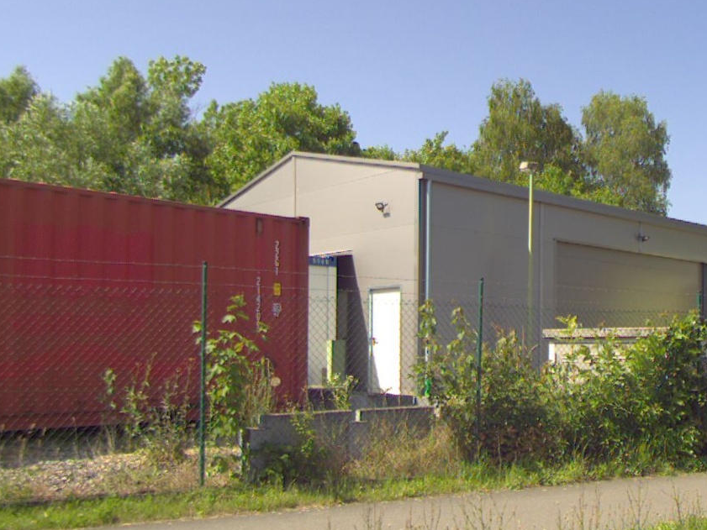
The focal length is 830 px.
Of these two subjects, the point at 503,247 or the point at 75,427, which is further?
the point at 503,247

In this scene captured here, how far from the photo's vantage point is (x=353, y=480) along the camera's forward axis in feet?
25.9

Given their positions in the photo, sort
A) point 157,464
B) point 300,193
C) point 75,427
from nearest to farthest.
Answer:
point 157,464 → point 75,427 → point 300,193

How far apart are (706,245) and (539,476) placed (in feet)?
58.1

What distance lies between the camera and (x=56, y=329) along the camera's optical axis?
31.1 feet

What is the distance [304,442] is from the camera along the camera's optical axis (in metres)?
8.16

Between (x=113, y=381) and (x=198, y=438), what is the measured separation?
47.6 inches

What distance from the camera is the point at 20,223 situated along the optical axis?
30.5 ft

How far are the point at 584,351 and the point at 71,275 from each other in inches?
237

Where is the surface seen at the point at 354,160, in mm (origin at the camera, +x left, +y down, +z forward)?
(-70, -2137, 18206)

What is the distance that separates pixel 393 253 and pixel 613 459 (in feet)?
27.9

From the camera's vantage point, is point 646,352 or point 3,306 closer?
point 3,306

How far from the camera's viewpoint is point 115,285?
9.85 metres

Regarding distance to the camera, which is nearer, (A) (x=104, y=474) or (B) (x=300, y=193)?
(A) (x=104, y=474)

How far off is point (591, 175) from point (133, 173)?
31305 mm

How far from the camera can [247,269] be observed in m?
11.0

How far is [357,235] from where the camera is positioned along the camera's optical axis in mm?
17784

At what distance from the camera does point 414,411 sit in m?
9.29

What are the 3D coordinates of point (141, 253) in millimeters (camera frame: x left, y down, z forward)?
(2445, -113, 10080)

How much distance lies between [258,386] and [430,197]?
7.94 meters

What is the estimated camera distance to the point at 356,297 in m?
18.0

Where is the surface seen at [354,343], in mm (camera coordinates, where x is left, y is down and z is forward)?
(-49, 1637, 17872)

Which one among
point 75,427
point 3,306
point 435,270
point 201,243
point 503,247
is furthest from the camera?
point 503,247
